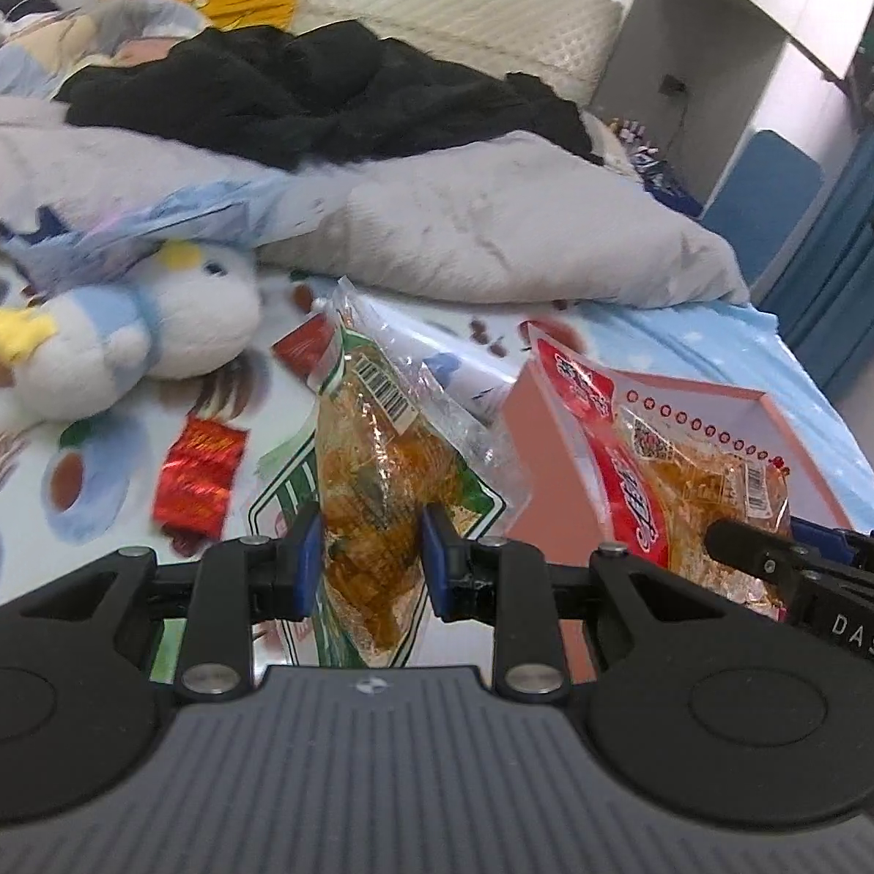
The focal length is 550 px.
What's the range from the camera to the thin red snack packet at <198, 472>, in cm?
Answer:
It's about 39.5 centimeters away.
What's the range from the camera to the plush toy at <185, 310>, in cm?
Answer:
It's about 41.0 centimeters away.
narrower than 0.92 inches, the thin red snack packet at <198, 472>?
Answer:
no
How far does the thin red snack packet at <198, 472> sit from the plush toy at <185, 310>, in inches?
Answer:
About 5.0 inches.
